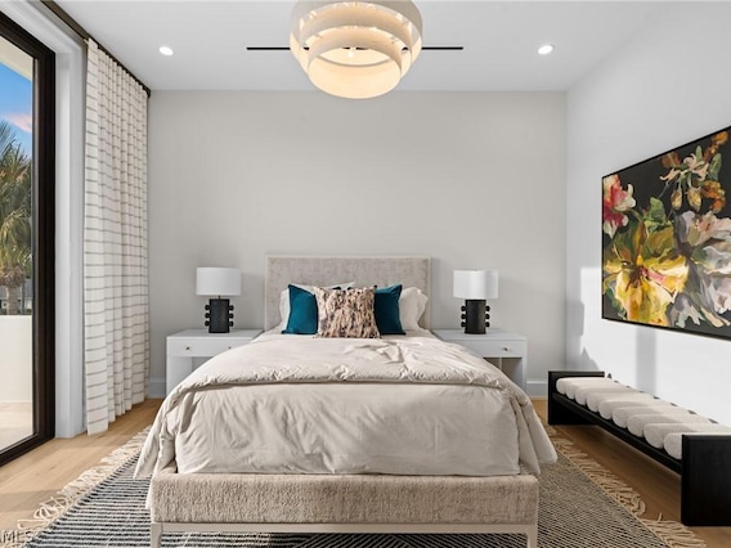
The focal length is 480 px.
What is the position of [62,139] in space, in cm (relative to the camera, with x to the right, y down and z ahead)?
(-201, -89, 314)

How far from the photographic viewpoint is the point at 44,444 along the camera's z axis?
3.01 m

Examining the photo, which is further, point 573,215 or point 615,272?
point 573,215

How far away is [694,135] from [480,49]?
4.98 ft

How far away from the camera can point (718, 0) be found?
2578 mm

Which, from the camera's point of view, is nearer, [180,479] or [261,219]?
[180,479]

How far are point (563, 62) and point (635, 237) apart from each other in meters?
1.49

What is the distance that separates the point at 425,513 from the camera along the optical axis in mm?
1789

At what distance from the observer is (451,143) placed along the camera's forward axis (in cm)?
431

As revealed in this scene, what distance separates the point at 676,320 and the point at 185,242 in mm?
3710

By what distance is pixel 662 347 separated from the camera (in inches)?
118

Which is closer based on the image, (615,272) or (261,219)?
(615,272)

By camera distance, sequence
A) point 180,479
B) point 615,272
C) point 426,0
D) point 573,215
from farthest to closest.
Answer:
point 573,215
point 615,272
point 426,0
point 180,479

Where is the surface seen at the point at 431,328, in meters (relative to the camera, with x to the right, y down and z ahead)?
(0.59, 0.49, 4.29)

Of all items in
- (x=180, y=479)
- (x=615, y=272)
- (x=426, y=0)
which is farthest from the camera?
(x=615, y=272)

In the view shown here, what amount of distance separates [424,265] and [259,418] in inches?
103

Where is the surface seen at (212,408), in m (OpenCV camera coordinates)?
(-0.59, 0.52, 1.85)

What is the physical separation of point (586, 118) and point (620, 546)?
3.21 meters

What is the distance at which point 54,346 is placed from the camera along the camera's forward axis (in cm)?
313

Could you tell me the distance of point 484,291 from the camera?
3837mm

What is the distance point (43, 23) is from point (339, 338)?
2595 millimetres

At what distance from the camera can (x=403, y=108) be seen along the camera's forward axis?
4.29 metres

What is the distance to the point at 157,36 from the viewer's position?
327 cm
